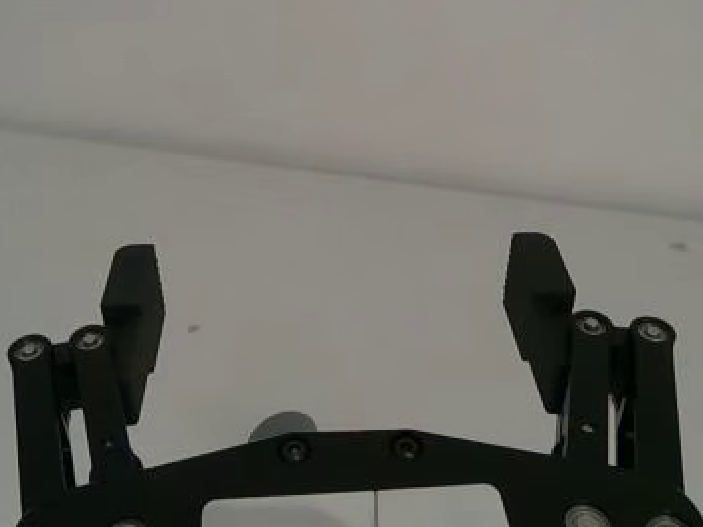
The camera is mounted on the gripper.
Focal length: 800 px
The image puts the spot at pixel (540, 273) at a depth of 164 millimetres.
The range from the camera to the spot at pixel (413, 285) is 396 millimetres.
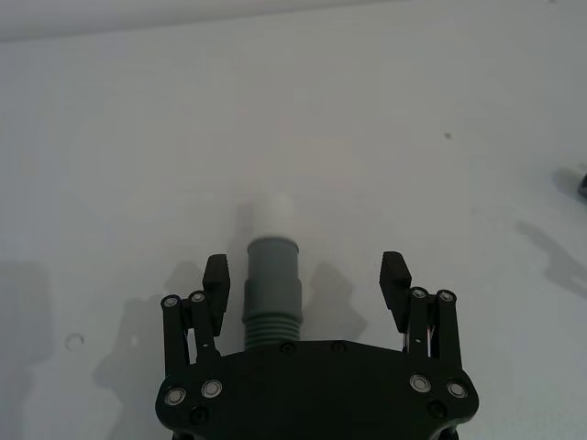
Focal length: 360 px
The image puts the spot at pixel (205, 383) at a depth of 108 millimetres.
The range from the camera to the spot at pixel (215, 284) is 159 millimetres.
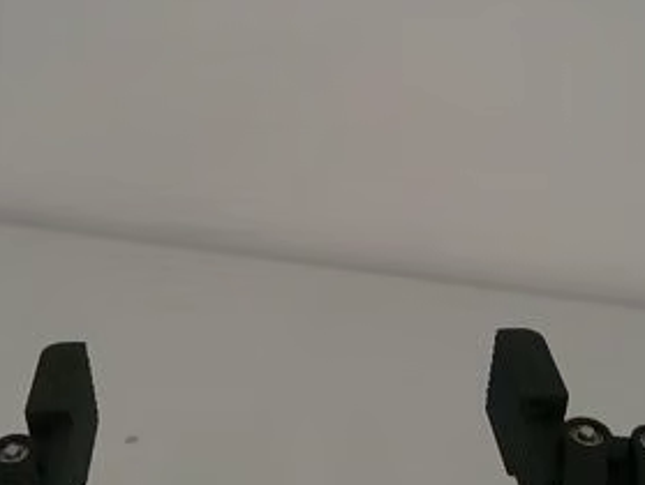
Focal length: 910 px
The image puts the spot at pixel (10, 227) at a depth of 473 millimetres.
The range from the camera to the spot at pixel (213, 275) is 447 millimetres.
